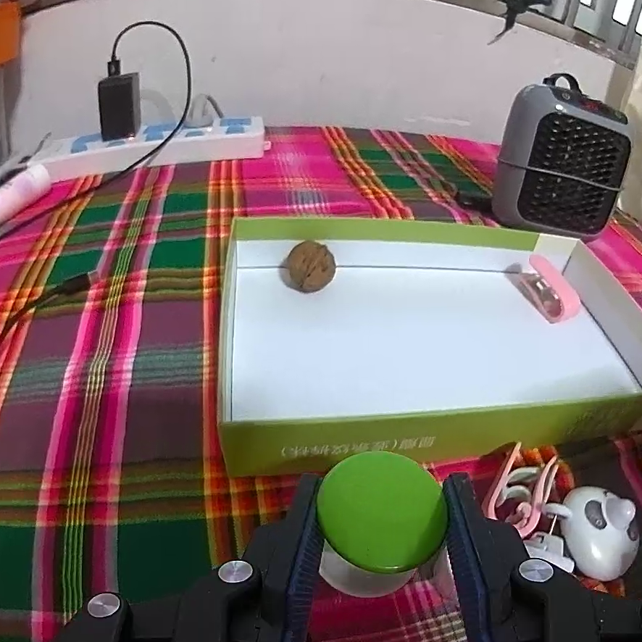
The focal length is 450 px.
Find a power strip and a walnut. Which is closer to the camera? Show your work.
Power strip: at (232, 139), depth: about 36.8 cm
Walnut: at (309, 264), depth: about 23.6 cm
Comparison: 23.6 < 36.8
Closer: walnut
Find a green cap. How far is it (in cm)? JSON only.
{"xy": [381, 509], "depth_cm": 10.3}
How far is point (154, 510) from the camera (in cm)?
14.9
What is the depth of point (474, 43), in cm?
49.8
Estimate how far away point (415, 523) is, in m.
0.10
